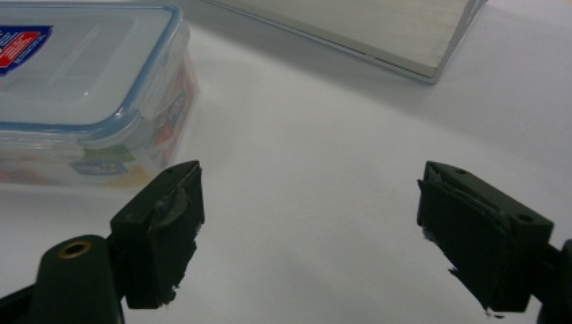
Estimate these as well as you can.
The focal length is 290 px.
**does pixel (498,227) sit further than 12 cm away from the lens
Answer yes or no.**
No

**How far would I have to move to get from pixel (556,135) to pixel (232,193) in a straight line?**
22.9 cm

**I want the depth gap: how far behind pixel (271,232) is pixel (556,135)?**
3.0 cm

